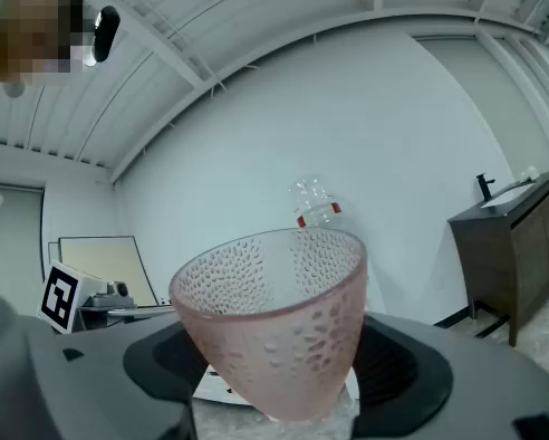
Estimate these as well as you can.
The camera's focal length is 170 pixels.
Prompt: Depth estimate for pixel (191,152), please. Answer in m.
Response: 1.622 m.

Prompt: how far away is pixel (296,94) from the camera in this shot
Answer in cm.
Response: Around 129.7 cm.

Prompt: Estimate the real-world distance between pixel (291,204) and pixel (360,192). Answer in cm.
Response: Straight line: 49.2 cm.

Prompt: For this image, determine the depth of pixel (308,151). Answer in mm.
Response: I'd estimate 1214 mm.

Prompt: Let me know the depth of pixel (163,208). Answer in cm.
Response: 168.5 cm.

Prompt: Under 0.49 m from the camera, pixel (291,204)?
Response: No.

